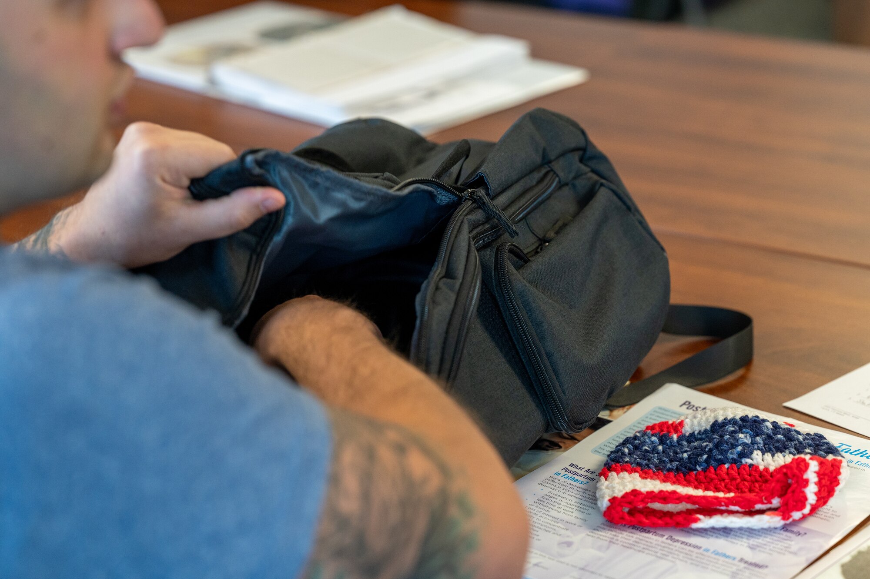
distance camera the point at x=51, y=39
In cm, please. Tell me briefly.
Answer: 71.4 cm, roughly.
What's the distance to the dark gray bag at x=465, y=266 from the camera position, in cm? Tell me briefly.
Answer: Maybe 87.3 cm.
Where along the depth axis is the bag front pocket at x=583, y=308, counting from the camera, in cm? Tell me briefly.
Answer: Estimated at 94.2 cm.
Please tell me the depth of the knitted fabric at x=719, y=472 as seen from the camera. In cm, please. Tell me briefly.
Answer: 88.2 cm.
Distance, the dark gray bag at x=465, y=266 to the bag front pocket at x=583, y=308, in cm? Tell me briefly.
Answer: About 11.0 cm apart.
